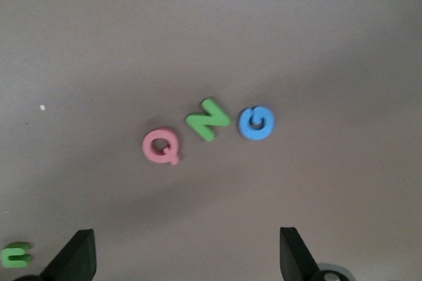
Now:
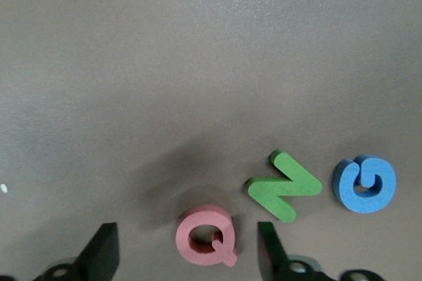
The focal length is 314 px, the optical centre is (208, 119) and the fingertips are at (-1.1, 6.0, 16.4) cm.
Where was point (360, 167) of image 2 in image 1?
[253, 112]
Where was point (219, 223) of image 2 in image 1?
[169, 138]
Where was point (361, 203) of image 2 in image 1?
[252, 133]
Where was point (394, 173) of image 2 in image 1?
[273, 116]
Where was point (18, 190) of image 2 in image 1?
[51, 110]
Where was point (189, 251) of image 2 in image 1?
[149, 153]
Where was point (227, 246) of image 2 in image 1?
[173, 152]
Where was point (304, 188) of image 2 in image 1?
[219, 121]
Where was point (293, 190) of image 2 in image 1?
[212, 122]
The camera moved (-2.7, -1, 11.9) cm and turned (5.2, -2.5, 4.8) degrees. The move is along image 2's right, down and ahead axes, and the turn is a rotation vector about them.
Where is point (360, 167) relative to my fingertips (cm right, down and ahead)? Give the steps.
Match in image 1: (253, 112)
Lens distortion: small
Without the rotation = (253, 112) rotated by (-5.2, 2.5, -4.8) degrees = (268, 136)
Parallax in x = 268 - 360 = -92 px
Pixels from centre = 268 - 208 = 60 px
Depth = (focal length * move right - pixels from centre * move ahead) / parallax = (314 * (-2.7) - 60 * 11.9) / (-92) = (-847.8 - 714) / (-92) = -1561.8 / (-92) = 17.0 cm
Right of the camera = (x - centre x) * depth / focal length = (360 - 208) * 17.0 / 314 = 8.2 cm
Down from the camera = (y - centre y) * depth / focal length = (167 - 119) * 17.0 / 314 = 2.6 cm
From the fingertips = (right, down, depth) - fingertips = (8.2, 2.6, 17.0) - (-1.1, 6.0, 16.4) = (9.3, -3.4, 0.6) cm
Would closing now pinch that exact spot? no
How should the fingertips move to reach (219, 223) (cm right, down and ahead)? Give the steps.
Match in image 1: (169, 138)
Lens distortion: small
Without the rotation = (169, 138) rotated by (-5.2, 2.5, -4.8) degrees = (185, 169)
Parallax in y = 169 - 223 = -54 px
Pixels from centre = 169 - 119 = 50 px
Depth = (focal length * move down - pixels from centre * move ahead) / parallax = (314 * (-1) - 50 * 11.9) / (-54) = (-314 - 595) / (-54) = -909 / (-54) = 16.8 cm
Right of the camera = (x - centre x) * depth / focal length = (219 - 208) * 16.8 / 314 = 0.6 cm
Down from the camera = (y - centre y) * depth / focal length = (223 - 119) * 16.8 / 314 = 5.6 cm
From the fingertips = (right, down, depth) - fingertips = (0.6, 5.6, 16.8) - (-1.1, 6.0, 16.4) = (1.7, -0.4, 0.4) cm
Would closing now pinch that exact spot? yes
